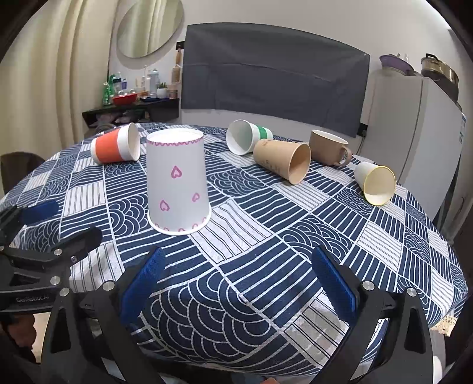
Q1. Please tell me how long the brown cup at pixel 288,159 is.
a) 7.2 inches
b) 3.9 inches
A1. b

